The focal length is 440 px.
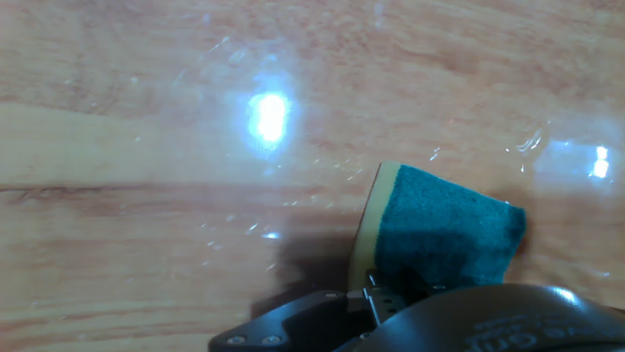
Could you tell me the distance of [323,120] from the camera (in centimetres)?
23.7

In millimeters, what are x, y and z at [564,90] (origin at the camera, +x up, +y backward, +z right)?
(49, -249, 138)

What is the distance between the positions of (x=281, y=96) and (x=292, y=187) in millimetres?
49

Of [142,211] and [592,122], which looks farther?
[592,122]

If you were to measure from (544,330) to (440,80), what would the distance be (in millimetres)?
184

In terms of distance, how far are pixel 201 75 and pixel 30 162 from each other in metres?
0.096

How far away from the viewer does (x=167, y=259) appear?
0.229 meters

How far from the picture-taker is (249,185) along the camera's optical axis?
23.3 centimetres

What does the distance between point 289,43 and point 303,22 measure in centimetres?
1.4

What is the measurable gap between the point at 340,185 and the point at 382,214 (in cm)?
3.0

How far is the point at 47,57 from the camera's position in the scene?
0.734 ft

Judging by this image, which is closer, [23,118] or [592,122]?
[23,118]

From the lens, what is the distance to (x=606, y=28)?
0.824 ft

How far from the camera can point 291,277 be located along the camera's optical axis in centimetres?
23.5

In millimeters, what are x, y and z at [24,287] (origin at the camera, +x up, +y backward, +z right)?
(-55, -223, -148)

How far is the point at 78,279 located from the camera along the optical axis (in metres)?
0.225

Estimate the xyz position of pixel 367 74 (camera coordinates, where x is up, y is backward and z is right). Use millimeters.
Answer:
(56, -239, 26)

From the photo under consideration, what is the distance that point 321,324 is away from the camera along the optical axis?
0.412ft

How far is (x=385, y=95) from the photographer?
0.240m

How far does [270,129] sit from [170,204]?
0.065 m
